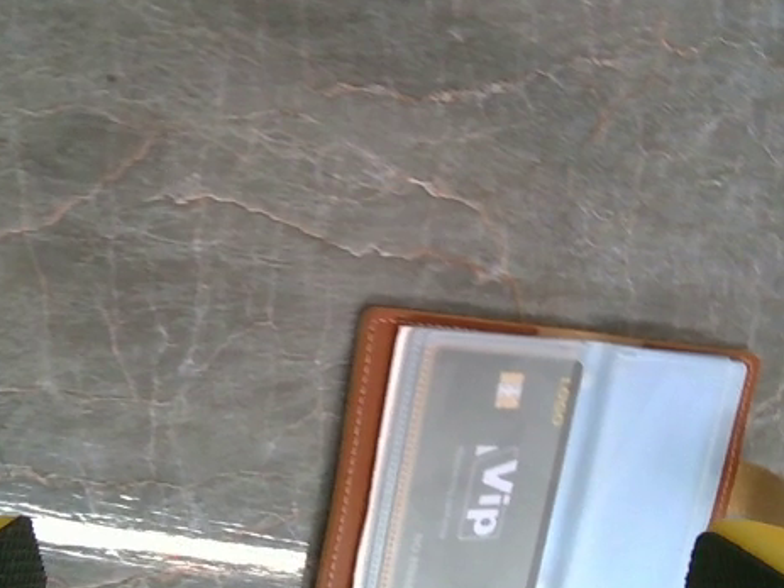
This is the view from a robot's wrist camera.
Question: A guess about which side of the grey card at (493, 404) the leather strap at (764, 497) is on turned out correct. Which side was guessed, left or right?
Answer: right

Question: In image pixel coordinates, with x growing rightward, does the leather strap at (764, 497) have a larger x value than the grey card at (493, 404)?
Answer: yes

Question: Treating the image as a 2D array with row 0 at the bottom, is the grey card at (493, 404) in a lower-numbered row than the leather strap at (764, 497)?
Answer: no

Question: If this photo were rotated 180 degrees, which would then sit nearer the bottom edge, the leather strap at (764, 497) or the grey card at (493, 404)?
Answer: the grey card

